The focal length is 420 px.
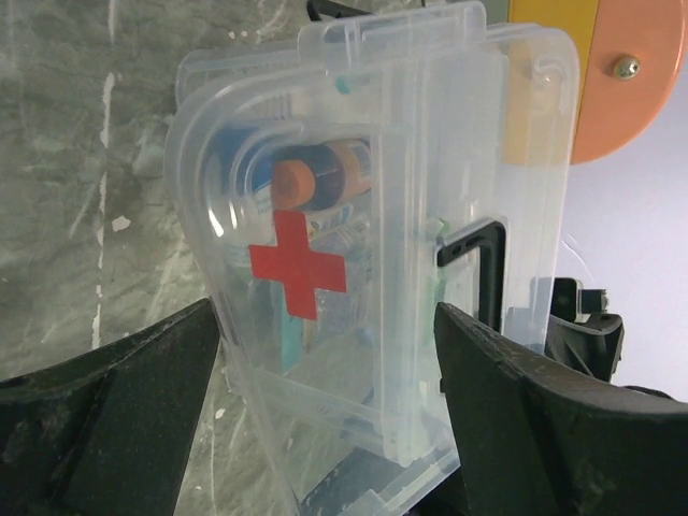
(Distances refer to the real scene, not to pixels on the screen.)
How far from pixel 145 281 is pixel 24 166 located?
0.07m

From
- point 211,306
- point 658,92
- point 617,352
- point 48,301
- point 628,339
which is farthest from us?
point 628,339

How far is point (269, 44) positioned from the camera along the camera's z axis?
256 millimetres

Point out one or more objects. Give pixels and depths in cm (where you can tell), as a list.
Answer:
- lid (366, 247)
- black handle (484, 270): 18.3 cm
- kit (328, 323)
- red cross (297, 267)

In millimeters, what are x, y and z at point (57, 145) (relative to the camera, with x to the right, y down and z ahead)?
(-110, -44, 160)

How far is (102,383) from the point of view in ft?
0.26

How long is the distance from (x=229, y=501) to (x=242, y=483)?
1.4cm

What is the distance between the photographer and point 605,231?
25.94 inches

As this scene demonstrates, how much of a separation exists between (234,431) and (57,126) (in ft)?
0.70

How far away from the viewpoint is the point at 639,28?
1.281 feet

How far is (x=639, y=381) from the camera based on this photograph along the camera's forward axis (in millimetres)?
651

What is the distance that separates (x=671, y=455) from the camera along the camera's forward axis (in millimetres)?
48

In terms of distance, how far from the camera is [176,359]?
0.372 ft

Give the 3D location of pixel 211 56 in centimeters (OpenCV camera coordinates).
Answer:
(-6.4, -9.9, 20.1)

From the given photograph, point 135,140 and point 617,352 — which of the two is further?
point 617,352

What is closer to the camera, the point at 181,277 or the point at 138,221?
the point at 138,221

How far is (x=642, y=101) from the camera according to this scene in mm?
422
